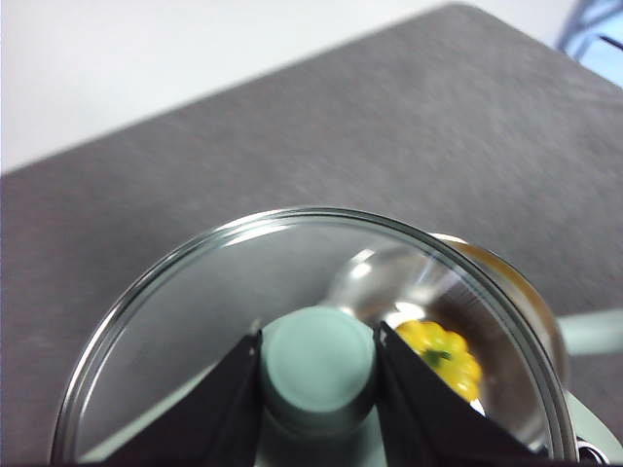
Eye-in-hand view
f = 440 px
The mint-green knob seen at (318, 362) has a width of 2.8 centimeters.
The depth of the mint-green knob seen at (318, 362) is 10.7 centimeters.
